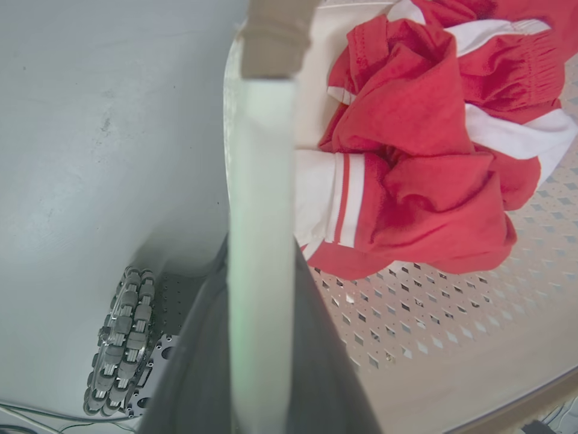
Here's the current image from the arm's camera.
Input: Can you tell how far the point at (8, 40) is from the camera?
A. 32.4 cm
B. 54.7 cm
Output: A
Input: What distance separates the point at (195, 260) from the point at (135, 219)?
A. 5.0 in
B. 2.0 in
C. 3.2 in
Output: A
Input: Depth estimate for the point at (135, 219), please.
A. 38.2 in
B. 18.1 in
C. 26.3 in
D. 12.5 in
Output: B
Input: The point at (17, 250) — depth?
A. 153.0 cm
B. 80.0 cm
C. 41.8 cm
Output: C
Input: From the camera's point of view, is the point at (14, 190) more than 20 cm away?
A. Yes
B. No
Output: A
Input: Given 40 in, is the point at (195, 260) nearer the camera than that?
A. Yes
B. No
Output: A
